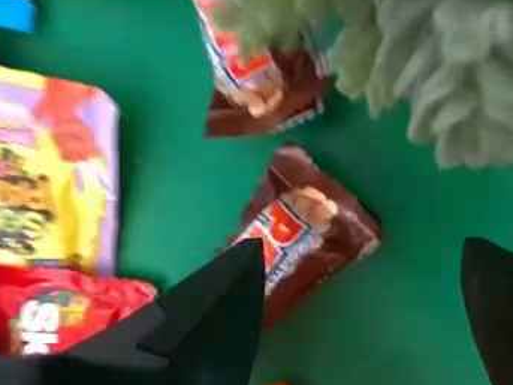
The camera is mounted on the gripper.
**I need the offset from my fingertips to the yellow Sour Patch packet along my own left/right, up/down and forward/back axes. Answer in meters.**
0.117 m to the left / 0.003 m up / 0.067 m forward

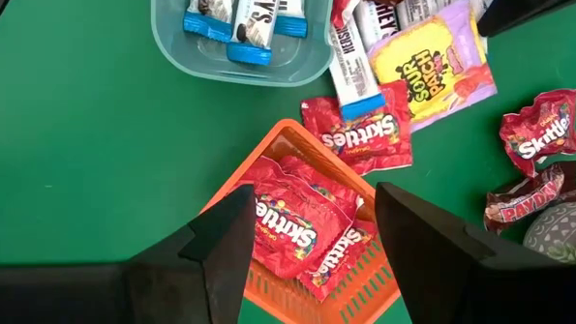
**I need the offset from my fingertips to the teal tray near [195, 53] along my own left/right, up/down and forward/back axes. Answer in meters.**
0.070 m to the left / 0.041 m up / 0.127 m forward

